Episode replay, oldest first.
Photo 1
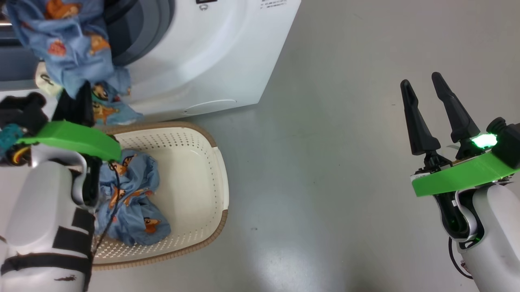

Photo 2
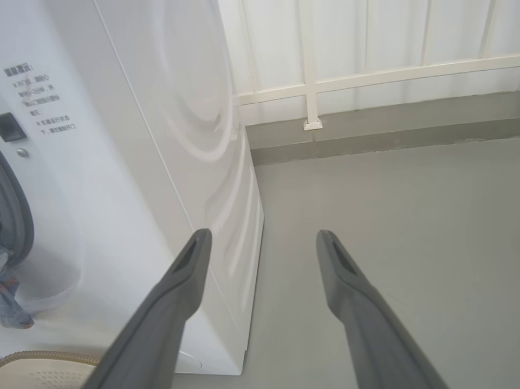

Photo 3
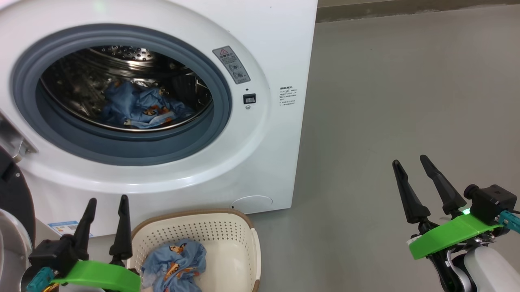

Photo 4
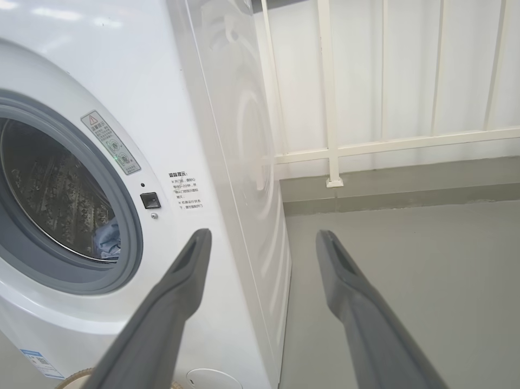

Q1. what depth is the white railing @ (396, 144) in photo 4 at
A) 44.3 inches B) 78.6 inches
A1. A

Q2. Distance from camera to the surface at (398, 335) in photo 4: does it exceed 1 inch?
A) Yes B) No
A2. A

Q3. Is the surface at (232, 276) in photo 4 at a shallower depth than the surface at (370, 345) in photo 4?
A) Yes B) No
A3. B

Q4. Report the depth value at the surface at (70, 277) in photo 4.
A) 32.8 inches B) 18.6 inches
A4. B

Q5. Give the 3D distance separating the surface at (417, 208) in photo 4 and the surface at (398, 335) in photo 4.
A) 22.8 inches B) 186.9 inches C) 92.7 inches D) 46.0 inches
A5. D

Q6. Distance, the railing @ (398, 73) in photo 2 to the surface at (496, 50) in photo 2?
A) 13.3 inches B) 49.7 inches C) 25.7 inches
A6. A

